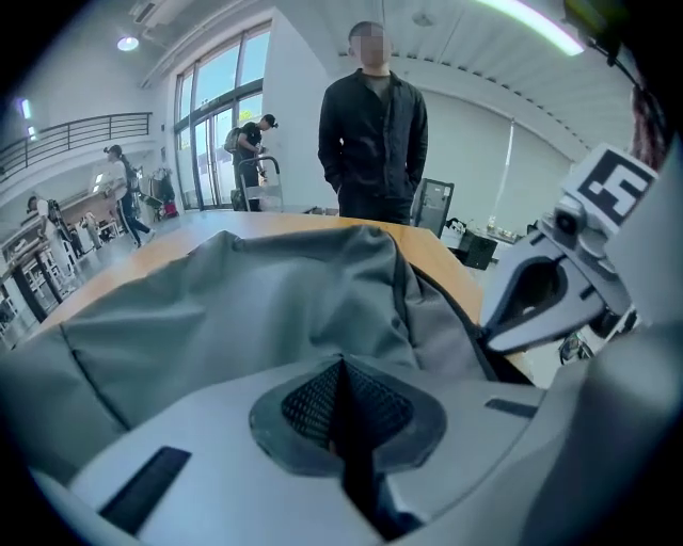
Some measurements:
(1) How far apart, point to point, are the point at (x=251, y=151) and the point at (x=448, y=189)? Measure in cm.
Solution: 277.5 centimeters
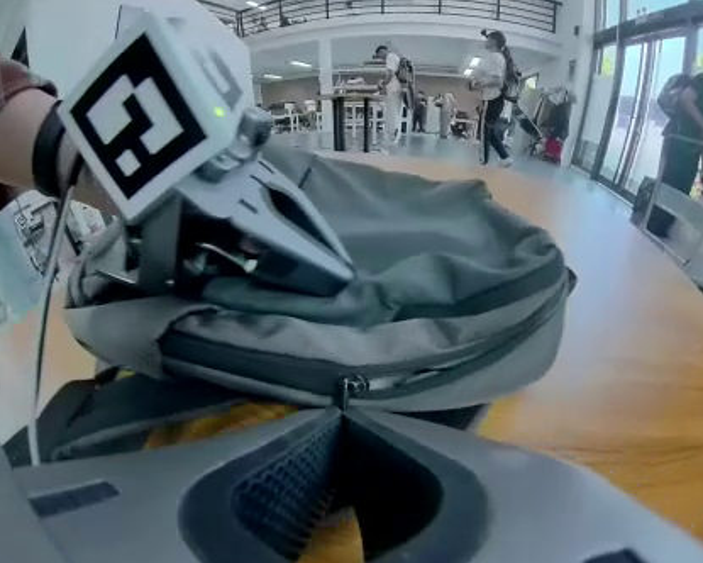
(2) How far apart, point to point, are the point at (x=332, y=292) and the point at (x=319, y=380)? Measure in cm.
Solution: 6.8 centimeters
